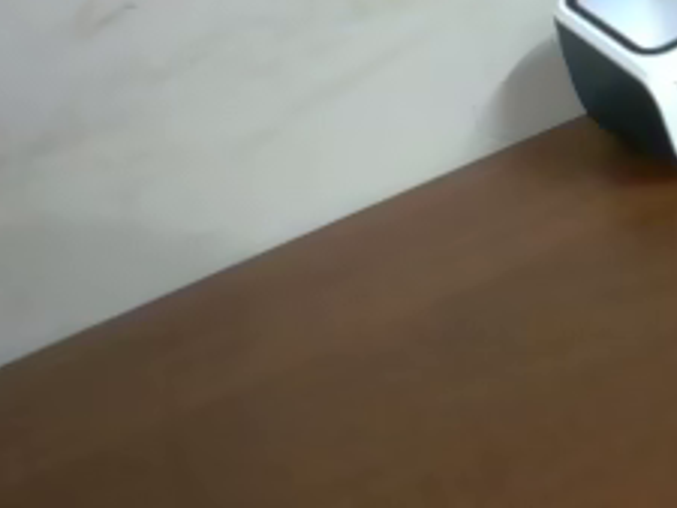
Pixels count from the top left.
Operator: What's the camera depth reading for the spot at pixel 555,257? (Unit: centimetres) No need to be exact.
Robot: about 50 centimeters
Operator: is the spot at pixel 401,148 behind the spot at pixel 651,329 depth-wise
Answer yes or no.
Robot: yes
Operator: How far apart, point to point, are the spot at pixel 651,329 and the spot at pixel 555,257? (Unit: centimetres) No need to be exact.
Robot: about 9 centimeters
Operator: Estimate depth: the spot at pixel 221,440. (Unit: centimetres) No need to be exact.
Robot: about 47 centimeters
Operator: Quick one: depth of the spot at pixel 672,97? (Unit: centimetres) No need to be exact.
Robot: about 48 centimeters
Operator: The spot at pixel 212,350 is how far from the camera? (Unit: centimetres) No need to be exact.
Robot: about 55 centimeters
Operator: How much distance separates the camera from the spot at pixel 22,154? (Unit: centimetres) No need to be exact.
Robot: about 61 centimeters
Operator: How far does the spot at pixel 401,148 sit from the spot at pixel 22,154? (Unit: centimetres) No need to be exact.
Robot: about 23 centimeters
